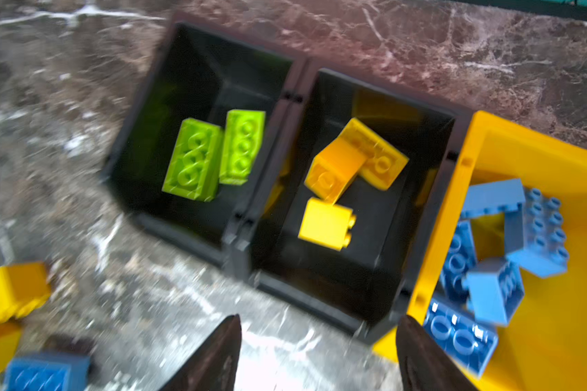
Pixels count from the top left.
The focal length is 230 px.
1. Toward which side of the frame must the yellow bin at (563, 341) be moved to get to the yellow brick at (327, 224)? Say left or right.
left
2. The green brick at (192, 174) is fixed in place; which horizontal direction should the yellow brick at (327, 224) be shifted to reach it?
left
3. Tell me whether the blue brick at (534, 235) is left or right of the yellow brick at (327, 224) in the image.
right
4. Is the yellow brick at (327, 224) more than 0.027 metres wide from edge to edge?
yes
